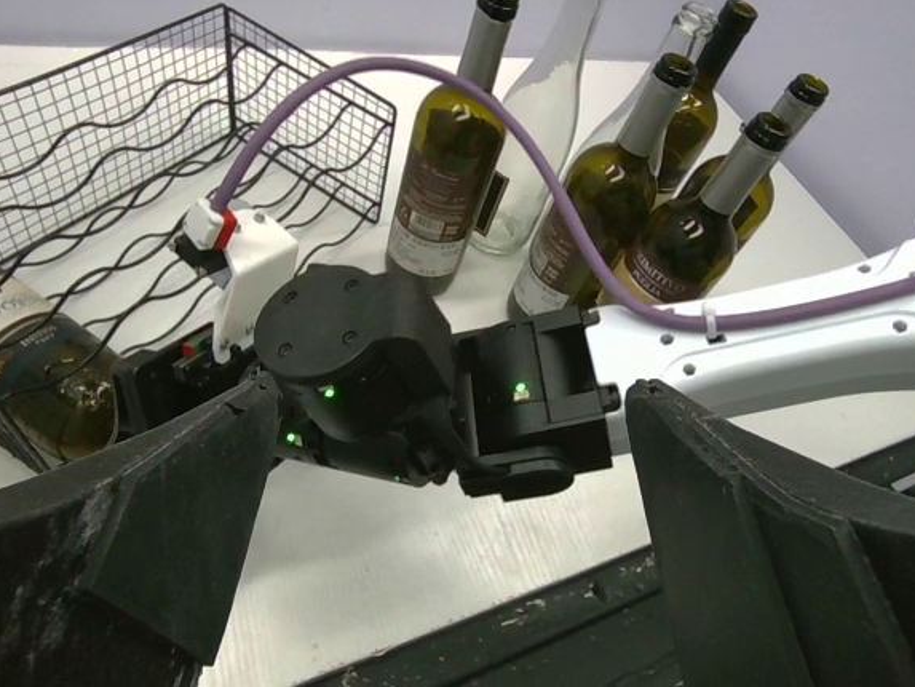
### Sideways adjustment for the dark wine bottle @ 59,406?
10.2 in to the left.

